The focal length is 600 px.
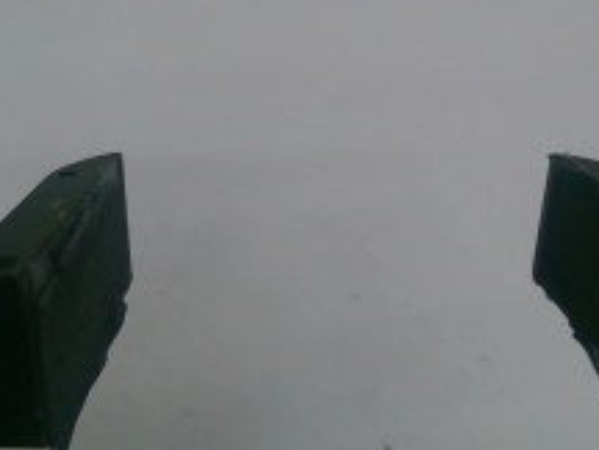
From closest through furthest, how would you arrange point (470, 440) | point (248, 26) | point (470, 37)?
point (470, 440) → point (248, 26) → point (470, 37)

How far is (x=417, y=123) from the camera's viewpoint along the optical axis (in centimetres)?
20.7

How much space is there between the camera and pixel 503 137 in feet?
0.69

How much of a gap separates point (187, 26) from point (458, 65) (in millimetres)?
104

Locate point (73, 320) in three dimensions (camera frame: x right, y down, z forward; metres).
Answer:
(-0.028, 0.012, 0.075)

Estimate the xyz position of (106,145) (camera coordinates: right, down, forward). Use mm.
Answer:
(-58, -24, 177)

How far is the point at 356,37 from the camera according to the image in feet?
0.75

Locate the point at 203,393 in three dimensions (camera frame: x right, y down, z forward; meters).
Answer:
(-0.022, 0.039, 0.141)

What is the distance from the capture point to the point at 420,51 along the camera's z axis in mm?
230

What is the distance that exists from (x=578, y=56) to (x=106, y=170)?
22.2 centimetres

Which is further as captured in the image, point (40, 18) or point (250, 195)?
point (40, 18)

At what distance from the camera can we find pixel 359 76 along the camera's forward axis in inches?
8.47

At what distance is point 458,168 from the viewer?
19.8 cm

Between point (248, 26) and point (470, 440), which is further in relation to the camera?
point (248, 26)

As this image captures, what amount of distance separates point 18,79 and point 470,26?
175mm

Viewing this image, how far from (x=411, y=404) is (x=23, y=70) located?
15.3 centimetres

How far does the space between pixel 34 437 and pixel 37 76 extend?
0.15 metres

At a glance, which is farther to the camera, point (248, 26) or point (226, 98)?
point (248, 26)

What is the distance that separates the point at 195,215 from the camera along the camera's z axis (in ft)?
0.55

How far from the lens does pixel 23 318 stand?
0.07 metres

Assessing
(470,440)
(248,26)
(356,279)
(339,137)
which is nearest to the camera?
(470,440)

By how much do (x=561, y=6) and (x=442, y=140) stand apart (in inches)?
4.63

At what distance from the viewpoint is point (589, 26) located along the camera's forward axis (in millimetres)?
263
